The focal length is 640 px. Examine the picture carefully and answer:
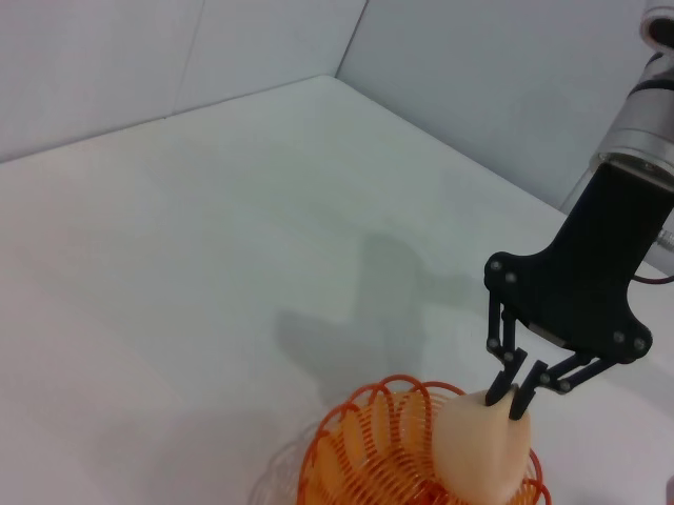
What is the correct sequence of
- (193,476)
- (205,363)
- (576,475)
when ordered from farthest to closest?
(576,475) > (205,363) > (193,476)

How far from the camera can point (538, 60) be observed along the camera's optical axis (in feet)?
2.806

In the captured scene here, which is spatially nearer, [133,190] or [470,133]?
[133,190]

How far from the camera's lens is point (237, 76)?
0.744 meters

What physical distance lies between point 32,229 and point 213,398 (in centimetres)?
18.3

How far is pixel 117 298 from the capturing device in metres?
0.441

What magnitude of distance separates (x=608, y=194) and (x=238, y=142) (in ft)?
1.375

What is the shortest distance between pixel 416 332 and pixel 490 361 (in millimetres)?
71

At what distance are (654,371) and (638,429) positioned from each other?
117 millimetres

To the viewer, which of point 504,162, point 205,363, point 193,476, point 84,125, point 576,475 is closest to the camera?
point 193,476

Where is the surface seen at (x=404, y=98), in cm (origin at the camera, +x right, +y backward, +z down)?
(11.3, -96.8, -23.7)

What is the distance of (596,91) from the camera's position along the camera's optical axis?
2.737 ft

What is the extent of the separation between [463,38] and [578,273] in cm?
60.9

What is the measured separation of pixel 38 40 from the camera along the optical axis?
0.468m

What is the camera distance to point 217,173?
2.047 feet

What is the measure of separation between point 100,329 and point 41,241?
0.296 feet

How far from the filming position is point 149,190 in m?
0.556

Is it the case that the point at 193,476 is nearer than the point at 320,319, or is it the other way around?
the point at 193,476

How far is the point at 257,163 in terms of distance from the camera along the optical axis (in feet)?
2.205

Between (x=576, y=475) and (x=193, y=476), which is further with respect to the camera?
(x=576, y=475)

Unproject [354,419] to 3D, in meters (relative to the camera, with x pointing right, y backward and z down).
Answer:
(0.016, -0.410, 0.105)

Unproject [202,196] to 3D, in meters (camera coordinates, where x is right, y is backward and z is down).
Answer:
(-0.115, -0.582, -0.054)

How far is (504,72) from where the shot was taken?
88.2 centimetres
